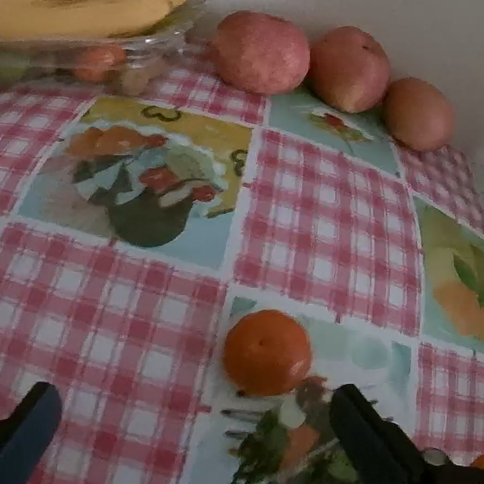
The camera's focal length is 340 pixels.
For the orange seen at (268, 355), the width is 36 mm.
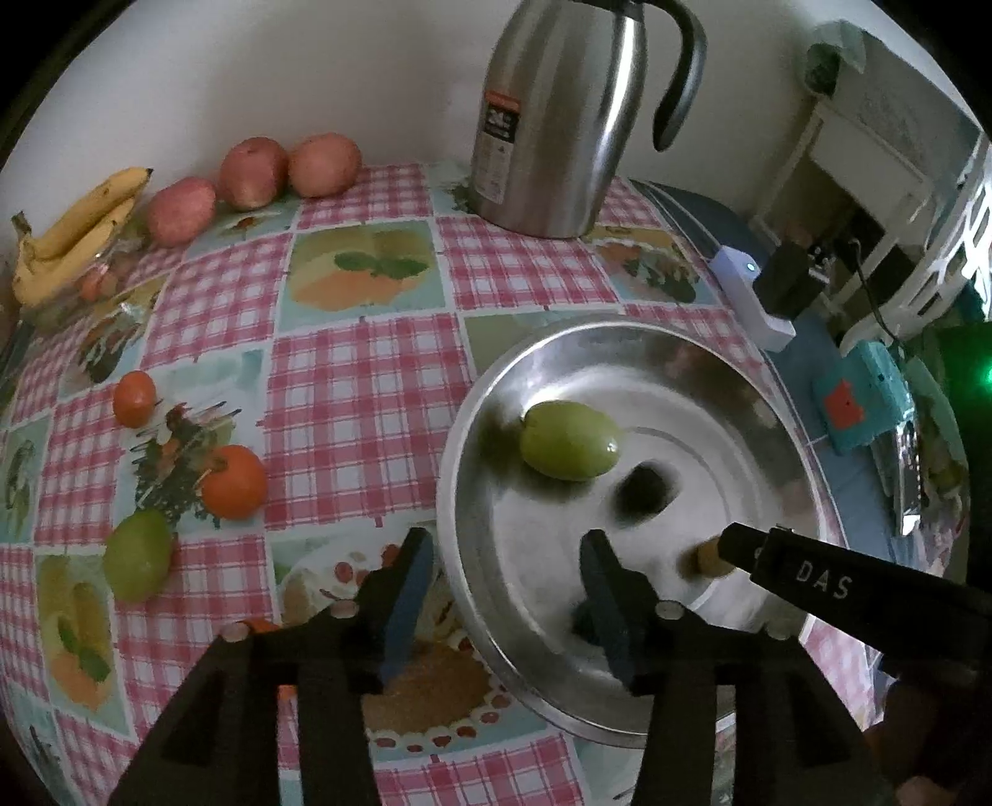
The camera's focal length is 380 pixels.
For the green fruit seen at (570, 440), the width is 47 mm.
